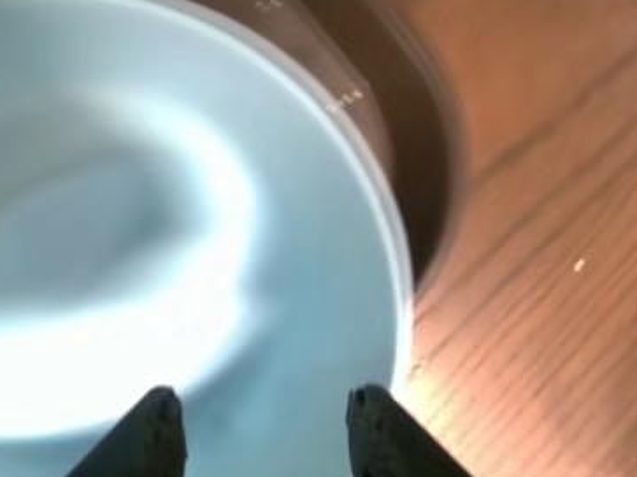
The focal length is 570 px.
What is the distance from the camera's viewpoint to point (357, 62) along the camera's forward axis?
0.140 m

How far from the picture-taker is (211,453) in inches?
4.92

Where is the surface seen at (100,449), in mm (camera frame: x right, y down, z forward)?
(-27, 27, 70)

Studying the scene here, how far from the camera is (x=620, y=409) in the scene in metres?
0.193

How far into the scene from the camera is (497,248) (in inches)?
6.51

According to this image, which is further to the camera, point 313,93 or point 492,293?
point 492,293

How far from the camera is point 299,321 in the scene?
0.129 m

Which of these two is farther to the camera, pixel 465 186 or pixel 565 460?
pixel 565 460

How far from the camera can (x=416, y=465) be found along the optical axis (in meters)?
0.070

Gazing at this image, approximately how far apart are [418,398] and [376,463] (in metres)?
0.099

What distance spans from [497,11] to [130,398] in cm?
13.5

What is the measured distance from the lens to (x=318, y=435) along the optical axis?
115 millimetres

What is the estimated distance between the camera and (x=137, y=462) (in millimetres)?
73

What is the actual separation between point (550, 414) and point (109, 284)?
0.450 ft

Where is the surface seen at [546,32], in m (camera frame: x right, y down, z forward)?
(0.061, -0.056, 0.158)

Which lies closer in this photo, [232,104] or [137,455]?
[137,455]

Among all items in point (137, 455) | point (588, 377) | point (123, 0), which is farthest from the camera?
point (588, 377)

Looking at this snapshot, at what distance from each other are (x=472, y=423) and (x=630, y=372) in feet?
0.187

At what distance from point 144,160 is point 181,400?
0.186 ft

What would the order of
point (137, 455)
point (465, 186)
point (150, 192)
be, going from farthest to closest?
point (465, 186)
point (150, 192)
point (137, 455)

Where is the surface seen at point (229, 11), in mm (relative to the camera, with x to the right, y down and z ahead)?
(-21, -52, 127)

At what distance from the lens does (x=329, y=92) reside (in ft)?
0.455

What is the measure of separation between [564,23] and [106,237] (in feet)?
0.437
